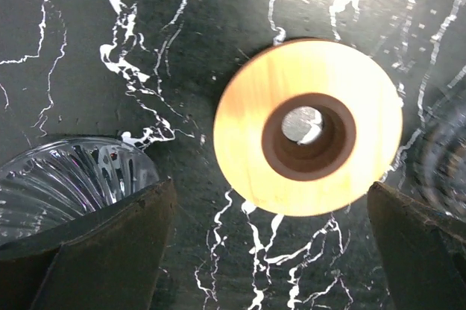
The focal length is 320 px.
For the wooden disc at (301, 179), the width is 11.8 cm.
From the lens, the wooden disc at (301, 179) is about 21.6 cm away.
